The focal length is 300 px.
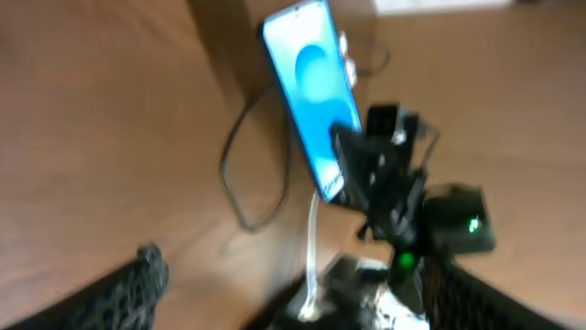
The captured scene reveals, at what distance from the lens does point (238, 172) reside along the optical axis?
0.390 metres

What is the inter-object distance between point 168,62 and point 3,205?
15.8cm

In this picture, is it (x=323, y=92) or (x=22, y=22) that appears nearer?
(x=22, y=22)

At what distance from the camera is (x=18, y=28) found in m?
0.167

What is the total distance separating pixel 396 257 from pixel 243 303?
0.252 metres

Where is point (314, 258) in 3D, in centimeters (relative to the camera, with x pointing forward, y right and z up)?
(74.2, 4.8, -23.1)

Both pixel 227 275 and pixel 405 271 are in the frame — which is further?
pixel 227 275

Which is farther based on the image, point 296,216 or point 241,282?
point 296,216

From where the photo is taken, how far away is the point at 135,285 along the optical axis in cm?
8.1

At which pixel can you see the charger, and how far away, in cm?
[224,165], 36.0 cm

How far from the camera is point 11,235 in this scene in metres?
0.179

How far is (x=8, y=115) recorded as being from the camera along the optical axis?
6.66 inches

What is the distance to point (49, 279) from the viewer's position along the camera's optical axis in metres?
0.203

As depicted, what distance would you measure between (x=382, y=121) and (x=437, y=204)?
0.107m

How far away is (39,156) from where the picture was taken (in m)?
0.186

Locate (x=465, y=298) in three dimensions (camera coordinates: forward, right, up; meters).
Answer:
(0.071, 0.041, -0.032)

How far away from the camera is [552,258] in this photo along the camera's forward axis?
79.6cm

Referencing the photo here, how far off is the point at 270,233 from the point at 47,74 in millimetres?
382
